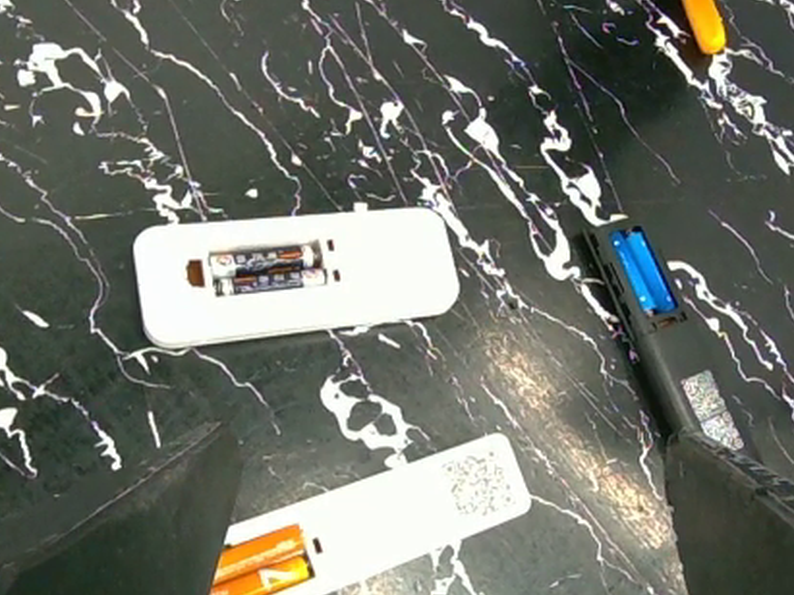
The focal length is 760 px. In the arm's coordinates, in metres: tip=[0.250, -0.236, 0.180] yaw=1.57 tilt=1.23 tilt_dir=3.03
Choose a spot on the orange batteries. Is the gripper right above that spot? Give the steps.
Orange batteries: pixel (263, 578)
Spot straight below the gripper: (322, 525)
Offset right in the image ≈ -0.019 m
Offset up in the image ≈ -0.020 m
Image right, in the arm's axes = (cos(yaw), sin(yaw)) = (cos(1.57), sin(1.57)) = (0.001, 1.000)
Image up, in the arm's axes = (-sin(yaw), cos(yaw)) = (-1.000, 0.001)
Move = offset right × image right + offset up × image up = -0.019 × (0.001, 1.000) + (-0.020) × (-1.000, 0.001) = (0.020, -0.019) m
Target = tip + move = (0.250, -0.236) + (0.020, -0.019) = (0.270, -0.255) m
Length of the move = √(0.020² + (-0.019)²) = 0.028 m
Lined up (within 0.02 m)? 0.028 ≥ 0.02, so no
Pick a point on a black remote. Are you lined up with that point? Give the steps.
Black remote: pixel (671, 342)
Spot straight below the gripper: (322, 525)
Offset right in the image ≈ 0.164 m
Offset up in the image ≈ 0.095 m
Image right, in the arm's axes = (cos(yaw), sin(yaw)) = (cos(1.57), sin(1.57)) = (0.001, 1.000)
Image up, in the arm's axes = (-sin(yaw), cos(yaw)) = (-1.000, 0.001)
Move = offset right × image right + offset up × image up = 0.164 × (0.001, 1.000) + 0.095 × (-1.000, 0.001) = (-0.095, 0.164) m
Target = tip + move = (0.250, -0.236) + (-0.095, 0.164) = (0.155, -0.072) m
Length of the move = √((-0.095)² + 0.164²) = 0.190 m
Lined up (within 0.02 m)? 0.190 ≥ 0.02, so no
